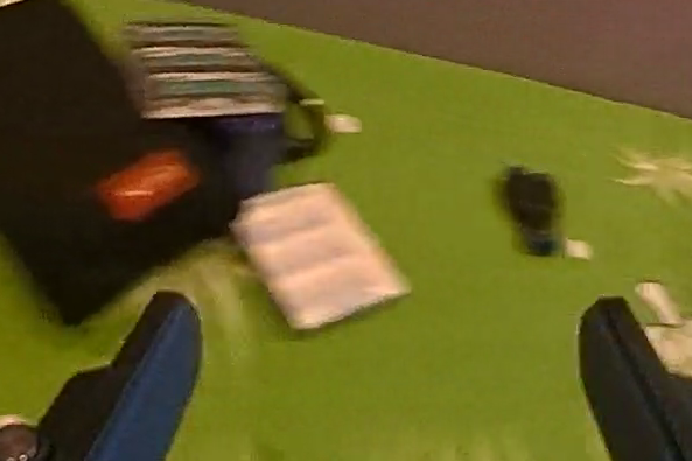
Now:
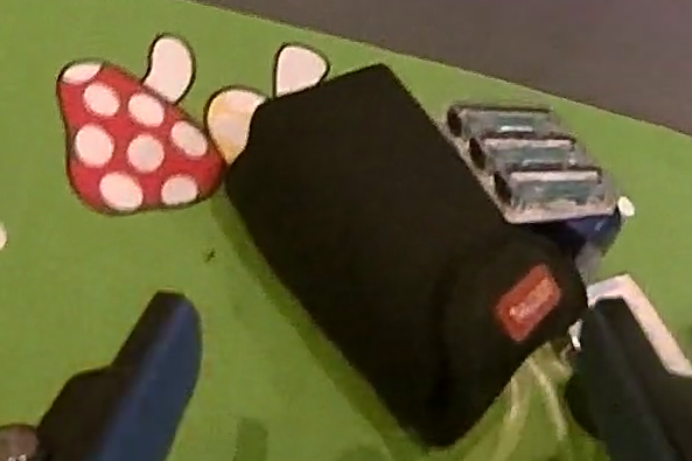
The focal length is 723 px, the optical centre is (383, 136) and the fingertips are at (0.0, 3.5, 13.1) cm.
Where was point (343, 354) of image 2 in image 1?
[4, 246]
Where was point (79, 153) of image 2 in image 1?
out of view
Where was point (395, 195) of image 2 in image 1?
[30, 92]
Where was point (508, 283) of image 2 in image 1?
[118, 167]
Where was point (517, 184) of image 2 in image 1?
[156, 83]
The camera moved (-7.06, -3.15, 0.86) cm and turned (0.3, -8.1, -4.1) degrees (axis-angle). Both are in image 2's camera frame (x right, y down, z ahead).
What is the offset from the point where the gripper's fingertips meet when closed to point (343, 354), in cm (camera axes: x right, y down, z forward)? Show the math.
Same point in image 1: (4, 246)
Lens distortion: too large to triangulate
Depth ≈ 18.4 cm
Right of the camera ≈ -1.0 cm
Down from the camera ≈ 5.7 cm
Offset = (right, down, depth) − fingertips = (-1.0, 5.7, 18.4) − (0.0, 3.5, 13.1) = (-1.0, 2.2, 5.3) cm
Between the fingers? no
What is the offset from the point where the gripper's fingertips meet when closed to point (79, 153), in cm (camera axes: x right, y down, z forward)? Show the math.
Same point in image 1: out of view, so can't triangulate
Depth ≈ 20.1 cm
Right of the camera ≈ -9.0 cm
Down from the camera ≈ 0.5 cm
Offset = (right, down, depth) − fingertips = (-9.0, 0.5, 20.1) − (0.0, 3.5, 13.1) = (-9.0, -3.0, 7.0) cm
Between the fingers? no
